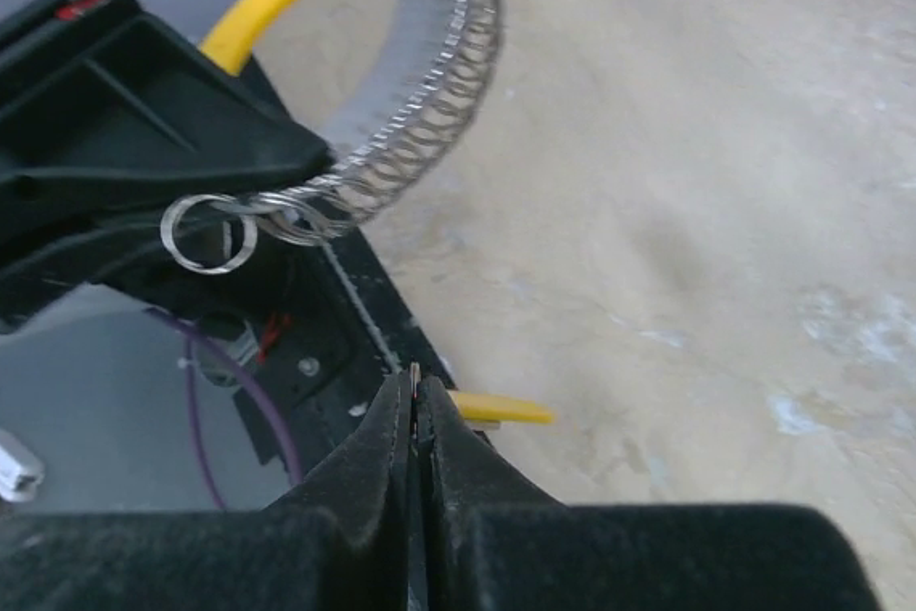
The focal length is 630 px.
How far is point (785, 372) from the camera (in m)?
0.309
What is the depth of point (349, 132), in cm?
17.2
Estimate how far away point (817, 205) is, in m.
0.314
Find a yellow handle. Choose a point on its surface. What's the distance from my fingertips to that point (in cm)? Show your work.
Where the fingertips would meet: at (412, 379), depth ≈ 15.0 cm
Yellow handle: at (230, 39), depth ≈ 21.2 cm
Forward = object depth − fingertip depth = 21.2 − 15.0 = 6.2 cm
Right of the fingertips ≈ -6.2 cm
Down from the fingertips ≈ -10.8 cm
Distance = √(forward² + right² + down²) = √(6.2² + (-6.2)² + (-10.8)²) = 13.9 cm
